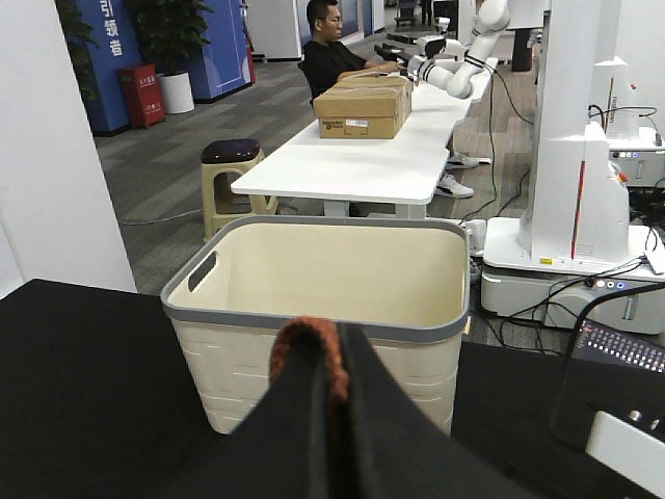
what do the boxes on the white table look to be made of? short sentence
They look like they're made of cardboard.
From where the camera is, is the point seen at (299, 337) the more distant one compared to pixel (249, 441)?
yep
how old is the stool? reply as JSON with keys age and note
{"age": null, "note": "can't tell the stool's age from a photo"}
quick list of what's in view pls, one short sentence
A cream bin with a grey rim, a white table with cardboard boxes, a stool, a potted plant, white robot arms and a seated person in black.
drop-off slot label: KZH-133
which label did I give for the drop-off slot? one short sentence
The drop-off slot label is KZH-133.
